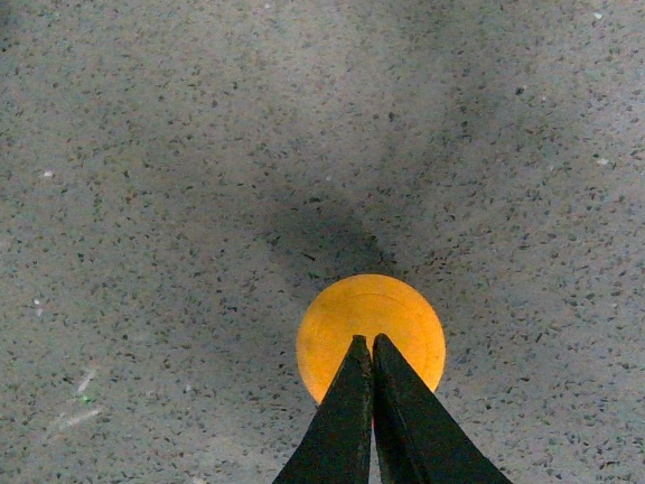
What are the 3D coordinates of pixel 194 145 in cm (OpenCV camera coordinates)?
(-5.5, -4.1, 19.2)

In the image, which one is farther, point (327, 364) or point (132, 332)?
point (132, 332)

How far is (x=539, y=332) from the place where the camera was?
0.570 feet

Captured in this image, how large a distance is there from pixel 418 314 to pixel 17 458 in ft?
0.591

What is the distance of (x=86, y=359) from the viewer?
0.612 feet

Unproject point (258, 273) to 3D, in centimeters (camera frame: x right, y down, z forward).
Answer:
(-2.6, 1.3, 18.3)

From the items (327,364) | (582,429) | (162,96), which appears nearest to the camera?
(327,364)

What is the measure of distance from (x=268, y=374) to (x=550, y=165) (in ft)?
0.475

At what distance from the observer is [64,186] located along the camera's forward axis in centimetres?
19.7

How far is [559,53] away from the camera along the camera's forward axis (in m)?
0.189

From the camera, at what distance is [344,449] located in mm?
65

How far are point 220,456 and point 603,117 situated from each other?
21.2 cm

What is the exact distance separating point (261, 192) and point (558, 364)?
0.453ft

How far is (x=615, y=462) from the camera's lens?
0.166 meters

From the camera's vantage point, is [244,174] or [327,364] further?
[244,174]

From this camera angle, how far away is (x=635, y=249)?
17.6 centimetres

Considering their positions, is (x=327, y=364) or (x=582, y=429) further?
(x=582, y=429)

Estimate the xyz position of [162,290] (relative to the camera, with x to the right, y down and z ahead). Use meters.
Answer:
(-0.066, 0.020, 0.187)

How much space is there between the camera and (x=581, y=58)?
0.618 feet

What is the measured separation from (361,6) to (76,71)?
129 millimetres

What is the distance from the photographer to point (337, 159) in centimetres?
18.6

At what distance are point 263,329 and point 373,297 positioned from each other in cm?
8.0

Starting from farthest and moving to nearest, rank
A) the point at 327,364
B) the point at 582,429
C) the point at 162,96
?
the point at 162,96 > the point at 582,429 > the point at 327,364
